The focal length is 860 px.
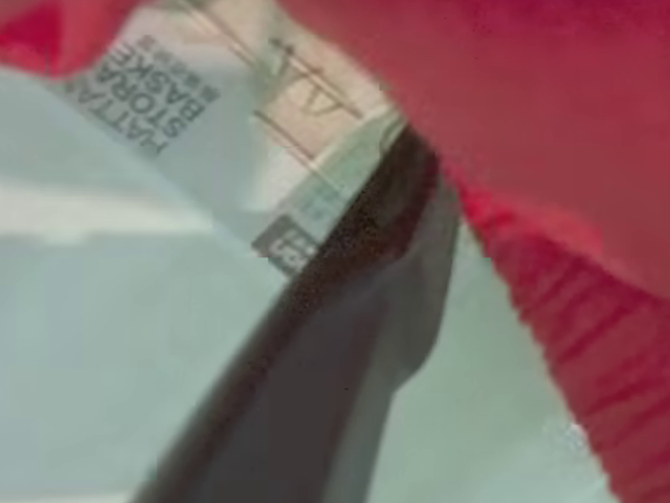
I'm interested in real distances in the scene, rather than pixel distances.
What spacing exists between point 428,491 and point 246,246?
57 millimetres

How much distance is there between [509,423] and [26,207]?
0.285ft

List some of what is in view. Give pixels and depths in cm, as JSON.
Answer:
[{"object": "printed label sticker", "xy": [185, 87], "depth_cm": 13.9}]

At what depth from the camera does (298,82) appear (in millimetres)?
136

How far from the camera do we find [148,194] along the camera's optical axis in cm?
14.8

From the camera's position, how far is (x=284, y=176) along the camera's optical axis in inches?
5.68

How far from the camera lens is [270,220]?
14.8 centimetres

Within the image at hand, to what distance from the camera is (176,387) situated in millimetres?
164

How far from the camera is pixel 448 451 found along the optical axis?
0.164m

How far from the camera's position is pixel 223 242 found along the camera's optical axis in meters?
0.151

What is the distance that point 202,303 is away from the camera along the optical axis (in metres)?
0.157

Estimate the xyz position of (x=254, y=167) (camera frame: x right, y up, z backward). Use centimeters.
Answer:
(-1.2, 1.3, -14.4)

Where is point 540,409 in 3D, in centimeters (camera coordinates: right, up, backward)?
(3.7, -2.9, -15.9)
